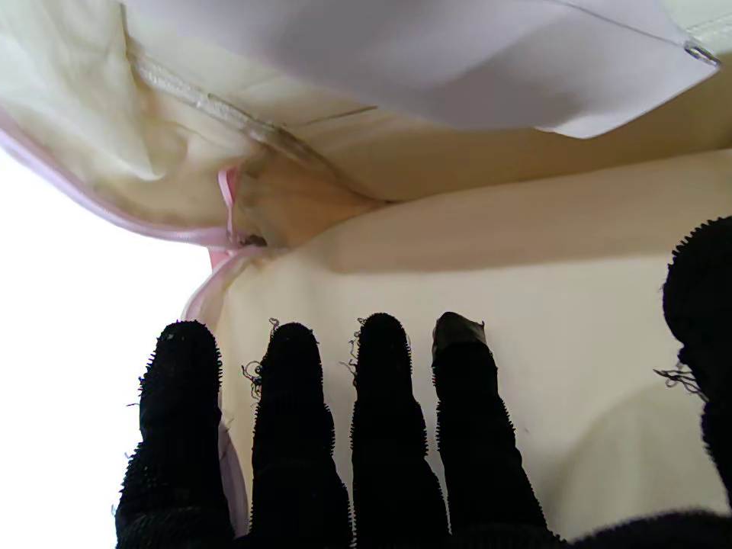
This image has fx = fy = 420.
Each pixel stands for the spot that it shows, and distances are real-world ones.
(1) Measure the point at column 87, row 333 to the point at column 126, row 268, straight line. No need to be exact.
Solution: My estimate is 8 cm.
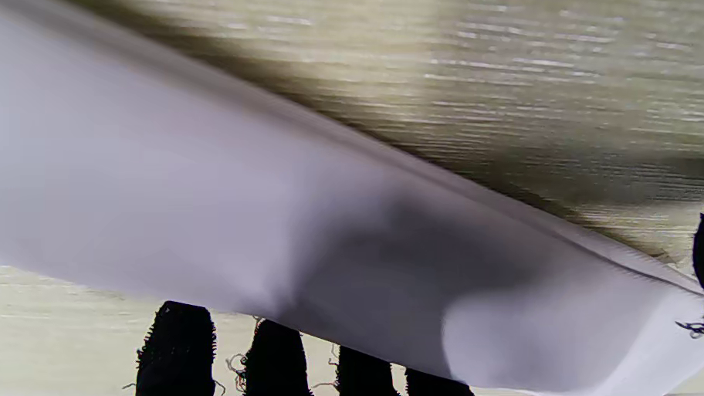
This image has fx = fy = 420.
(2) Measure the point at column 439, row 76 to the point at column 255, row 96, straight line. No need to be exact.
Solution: My estimate is 3 cm.
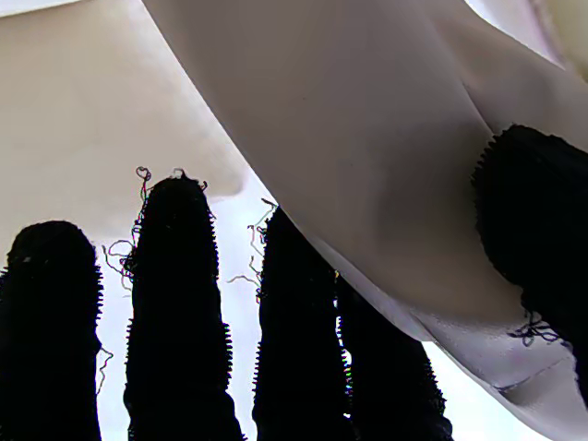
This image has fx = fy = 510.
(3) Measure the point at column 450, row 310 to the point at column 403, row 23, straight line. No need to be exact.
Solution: My estimate is 6 cm.
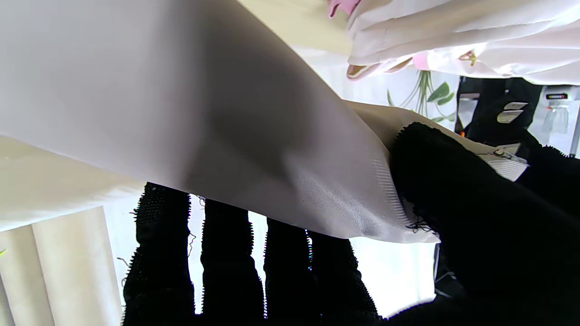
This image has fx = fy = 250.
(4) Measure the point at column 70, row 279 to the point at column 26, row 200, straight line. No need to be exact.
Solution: My estimate is 13 cm.
